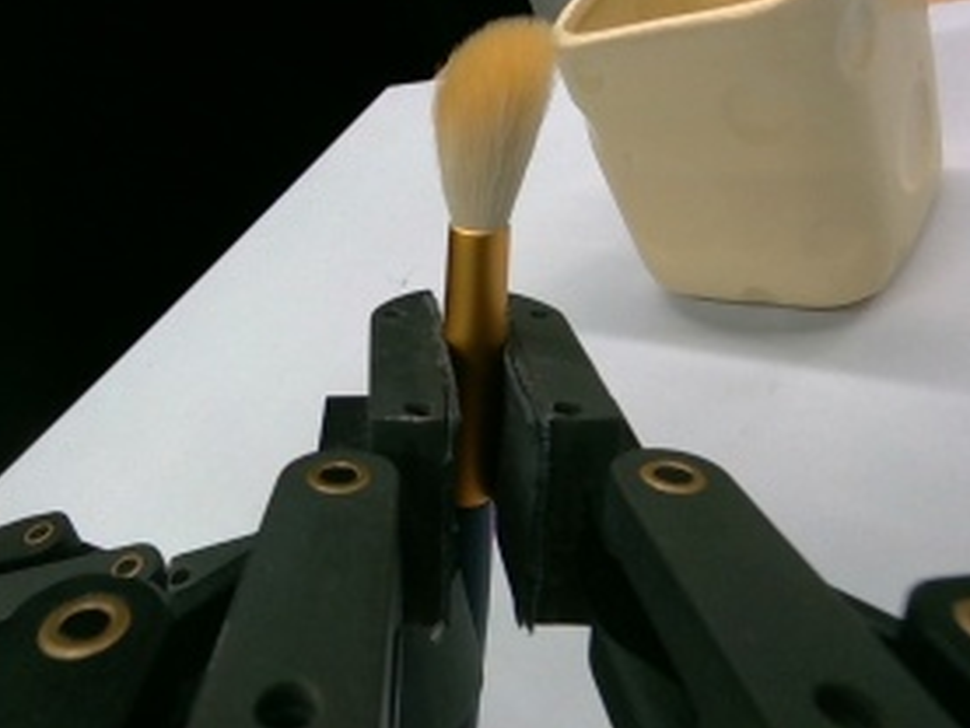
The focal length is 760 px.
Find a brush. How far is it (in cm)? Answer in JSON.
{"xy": [495, 82], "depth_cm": 8.2}
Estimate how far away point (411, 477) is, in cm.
7.9
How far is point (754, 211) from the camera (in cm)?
21.8
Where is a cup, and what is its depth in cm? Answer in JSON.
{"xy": [747, 64], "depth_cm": 18.6}
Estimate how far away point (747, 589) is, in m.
0.056
